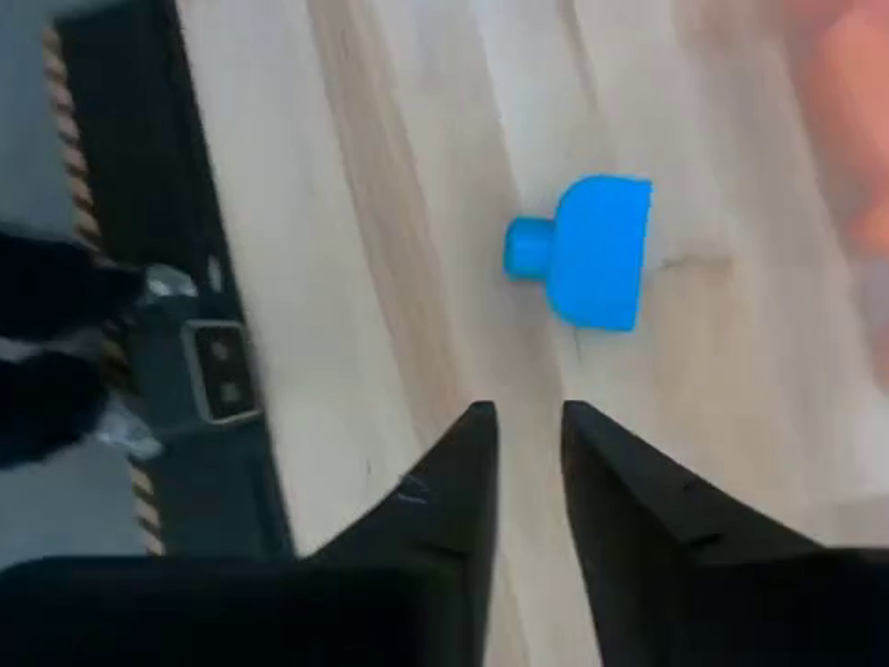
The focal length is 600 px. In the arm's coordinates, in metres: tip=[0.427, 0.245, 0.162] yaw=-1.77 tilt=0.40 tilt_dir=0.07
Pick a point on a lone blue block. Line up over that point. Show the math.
Lone blue block: at (589, 251)
Going straight down, the gripper lands at: (550, 377)
Error right in the image ≈ 0.017 m
Error up in the image ≈ 0.053 m
Image right, in the arm's axes = (cos(yaw), sin(yaw)) = (cos(-1.77), sin(-1.77)) = (-0.198, -0.980)
Image up, in the arm's axes = (-sin(yaw), cos(yaw)) = (0.980, -0.198)
Move = error right × image right + error up × image up = 0.017 × (-0.198, -0.980) + 0.053 × (0.980, -0.198) = (0.049, -0.027) m
Target = tip + move = (0.427, 0.245) + (0.049, -0.027) = (0.476, 0.218) m
Length of the move = √(0.049² + (-0.027)²) = 0.056 m
Lined up to begin with (within 0.02 m)? 0.056 ≥ 0.02, so no
